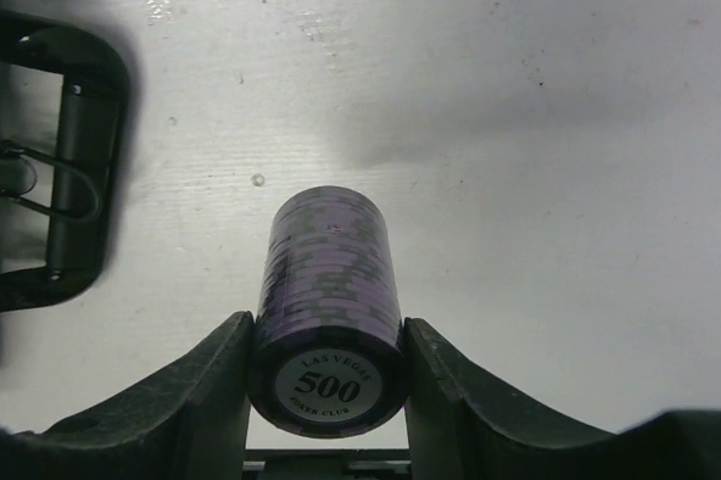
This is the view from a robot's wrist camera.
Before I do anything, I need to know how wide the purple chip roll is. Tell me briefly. About 1.4 in, judging by the image.
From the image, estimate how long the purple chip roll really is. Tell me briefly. I'd put the purple chip roll at 3.0 in.
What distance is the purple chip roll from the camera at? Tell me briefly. 4.9 in.
